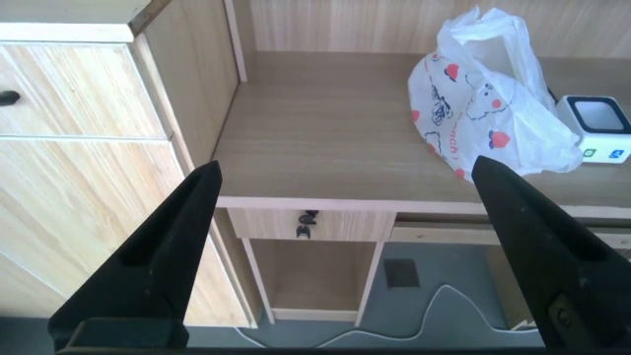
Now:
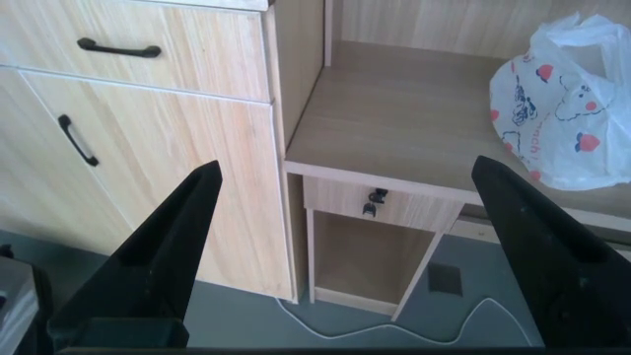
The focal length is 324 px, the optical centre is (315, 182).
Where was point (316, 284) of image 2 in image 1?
[273, 306]
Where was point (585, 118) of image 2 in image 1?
[493, 116]
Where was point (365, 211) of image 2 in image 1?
[299, 234]
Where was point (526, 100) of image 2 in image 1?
[441, 99]
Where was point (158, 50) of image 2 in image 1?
[15, 96]
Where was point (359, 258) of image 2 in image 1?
[313, 270]
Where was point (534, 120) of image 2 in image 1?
[450, 120]
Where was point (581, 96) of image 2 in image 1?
[486, 94]
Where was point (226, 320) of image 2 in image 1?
out of view
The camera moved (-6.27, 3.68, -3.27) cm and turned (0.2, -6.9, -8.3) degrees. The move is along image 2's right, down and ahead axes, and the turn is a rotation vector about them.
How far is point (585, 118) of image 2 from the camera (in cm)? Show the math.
Match in image 1: (493, 116)
Lens distortion: small
With the camera's turn undone = (493, 116) rotated by (-0.2, 6.9, 8.3) degrees = (556, 143)
Parallax in x = 556 - 585 = -29 px
Pixels from centre = 556 - 315 = 241 px
Depth = (focal length * move right - pixels from centre * move ahead) / parallax = (324 * (-6.27) - 241 * (-3.27)) / (-29) = (-2031.48 - (-788.07)) / (-29) = -1243.41 / (-29) = 42.9 cm
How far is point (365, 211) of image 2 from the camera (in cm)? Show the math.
Match in image 1: (299, 234)
Lens distortion: small
With the camera's turn undone = (299, 234) rotated by (-0.2, 6.9, 8.3) degrees = (330, 235)
Parallax in x = 330 - 365 = -35 px
Pixels from centre = 330 - 315 = 15 px
Depth = (focal length * move right - pixels from centre * move ahead) / parallax = (324 * (-6.27) - 15 * (-3.27)) / (-35) = (-2031.48 - (-49.05)) / (-35) = -1982.43 / (-35) = 56.6 cm
